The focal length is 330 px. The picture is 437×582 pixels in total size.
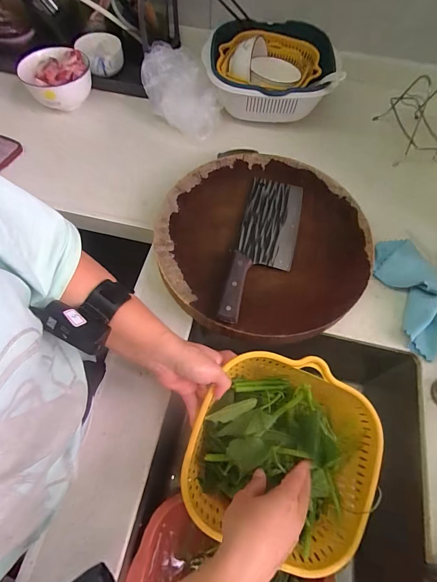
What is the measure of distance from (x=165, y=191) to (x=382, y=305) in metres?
0.43

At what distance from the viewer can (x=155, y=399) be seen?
466 mm

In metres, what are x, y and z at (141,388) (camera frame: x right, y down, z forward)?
(-0.111, 0.141, 0.473)

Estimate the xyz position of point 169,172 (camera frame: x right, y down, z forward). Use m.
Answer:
(-0.096, -0.234, 0.646)

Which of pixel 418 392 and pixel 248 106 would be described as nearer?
pixel 418 392

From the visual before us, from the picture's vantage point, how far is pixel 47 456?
276 mm

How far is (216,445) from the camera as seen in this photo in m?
0.44

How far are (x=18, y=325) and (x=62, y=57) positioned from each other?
71.4 centimetres

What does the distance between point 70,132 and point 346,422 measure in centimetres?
77.4

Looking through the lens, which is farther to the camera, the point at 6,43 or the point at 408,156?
the point at 6,43

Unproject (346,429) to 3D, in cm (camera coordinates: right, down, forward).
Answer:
(18.2, 19.7, 46.5)

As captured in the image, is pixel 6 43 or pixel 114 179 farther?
pixel 6 43

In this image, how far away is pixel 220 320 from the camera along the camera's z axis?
0.47 metres

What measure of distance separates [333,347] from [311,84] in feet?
1.69

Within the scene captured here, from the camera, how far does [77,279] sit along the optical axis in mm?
372

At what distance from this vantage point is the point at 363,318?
0.54 meters

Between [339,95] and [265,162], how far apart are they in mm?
421

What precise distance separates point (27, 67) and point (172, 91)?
1.024 feet

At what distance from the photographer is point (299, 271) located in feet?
1.71

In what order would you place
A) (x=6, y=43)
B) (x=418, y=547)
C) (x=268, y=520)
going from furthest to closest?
1. (x=6, y=43)
2. (x=418, y=547)
3. (x=268, y=520)

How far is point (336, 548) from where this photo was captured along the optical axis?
0.40 metres

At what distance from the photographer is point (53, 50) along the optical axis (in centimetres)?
70.7

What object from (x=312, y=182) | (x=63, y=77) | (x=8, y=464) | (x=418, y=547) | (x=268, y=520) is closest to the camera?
(x=8, y=464)
